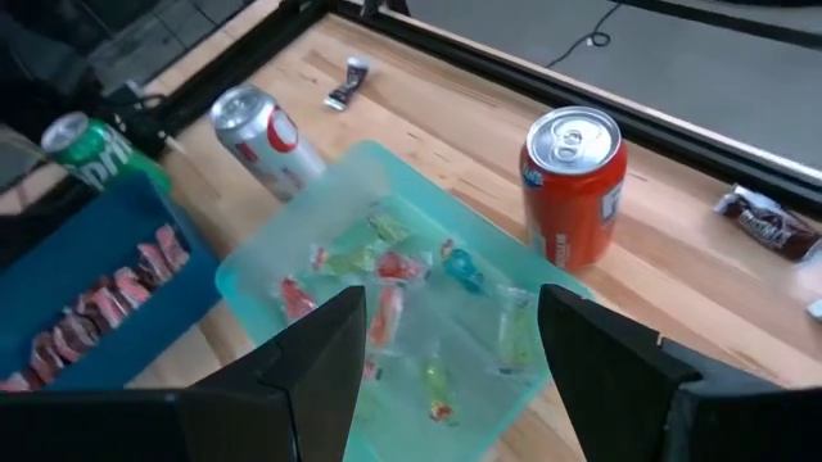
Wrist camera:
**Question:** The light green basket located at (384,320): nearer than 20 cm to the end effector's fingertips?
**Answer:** nope

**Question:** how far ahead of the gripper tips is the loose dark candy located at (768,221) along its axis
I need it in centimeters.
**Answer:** 18.5

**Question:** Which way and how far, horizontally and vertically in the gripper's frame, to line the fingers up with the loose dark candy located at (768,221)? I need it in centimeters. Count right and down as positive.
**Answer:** (+24.0, +4.2)

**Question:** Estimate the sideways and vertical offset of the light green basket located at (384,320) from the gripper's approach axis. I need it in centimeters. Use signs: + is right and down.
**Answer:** (-4.0, +13.6)

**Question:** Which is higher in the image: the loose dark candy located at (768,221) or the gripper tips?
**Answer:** the loose dark candy located at (768,221)

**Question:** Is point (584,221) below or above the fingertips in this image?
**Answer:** above

